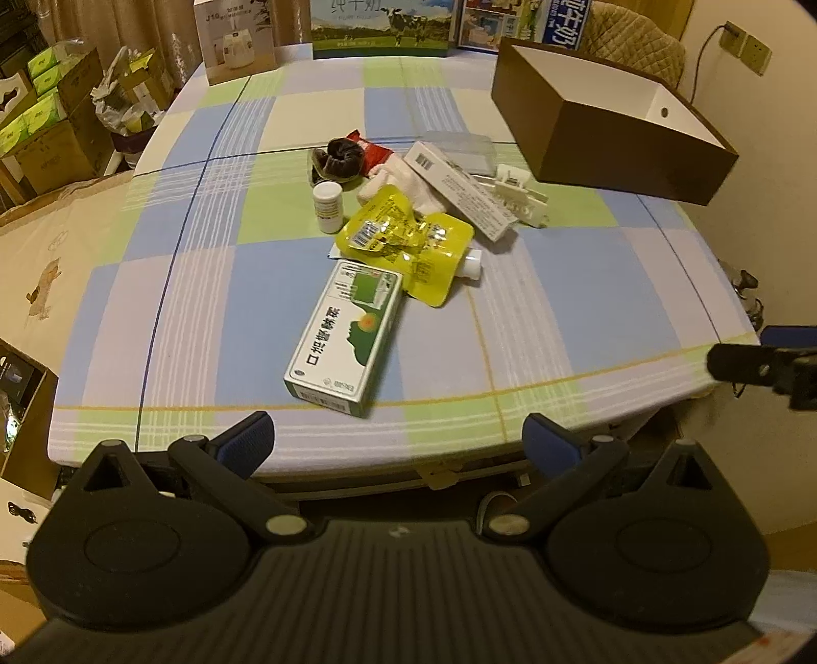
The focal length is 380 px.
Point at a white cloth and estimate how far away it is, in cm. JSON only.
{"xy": [393, 179], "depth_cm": 34.3}
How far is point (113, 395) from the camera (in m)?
0.261
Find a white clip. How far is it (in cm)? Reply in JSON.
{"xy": [519, 191], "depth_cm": 35.9}
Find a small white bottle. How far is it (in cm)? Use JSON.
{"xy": [328, 204], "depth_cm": 33.3}
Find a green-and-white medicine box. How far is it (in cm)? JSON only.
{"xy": [343, 336], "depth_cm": 27.0}
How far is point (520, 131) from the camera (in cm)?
46.0
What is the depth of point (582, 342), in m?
0.313
